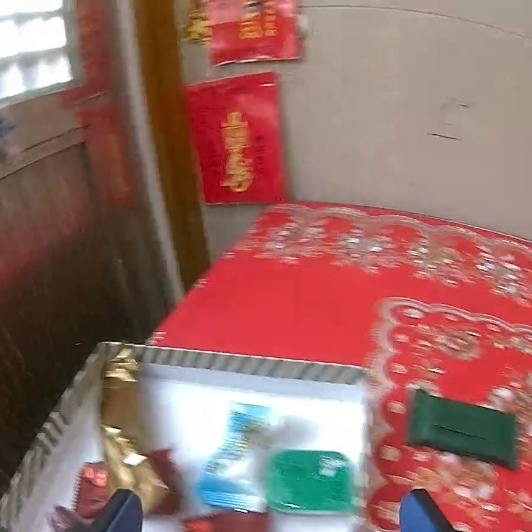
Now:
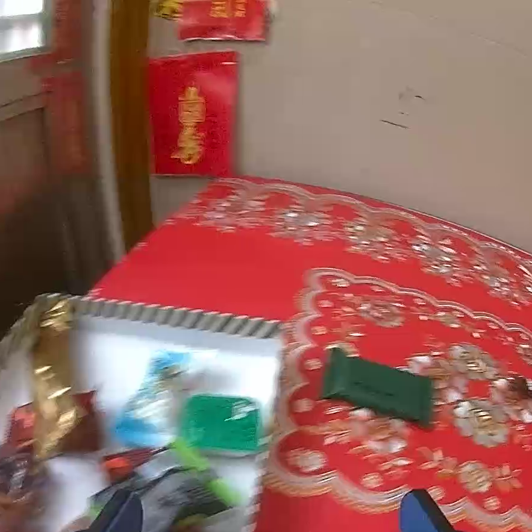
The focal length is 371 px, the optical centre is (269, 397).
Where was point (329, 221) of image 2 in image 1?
[391, 245]
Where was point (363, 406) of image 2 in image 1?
[450, 450]
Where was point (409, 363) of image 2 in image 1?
[491, 397]
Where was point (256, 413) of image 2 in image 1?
[347, 469]
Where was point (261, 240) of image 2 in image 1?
[326, 271]
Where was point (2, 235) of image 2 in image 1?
[54, 275]
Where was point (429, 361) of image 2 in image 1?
[509, 394]
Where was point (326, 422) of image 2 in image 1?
[413, 470]
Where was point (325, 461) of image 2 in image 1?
hidden
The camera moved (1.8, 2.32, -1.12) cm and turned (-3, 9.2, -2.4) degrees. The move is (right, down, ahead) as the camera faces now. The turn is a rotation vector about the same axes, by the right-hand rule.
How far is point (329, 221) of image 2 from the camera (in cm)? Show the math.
Same point in image 1: (391, 245)
Lens distortion: too large to triangulate
Estimated depth ≈ 49.6 cm
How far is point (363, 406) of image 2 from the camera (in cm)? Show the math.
Same point in image 1: (450, 450)
Lens distortion: too large to triangulate
Estimated depth ≈ 27.6 cm
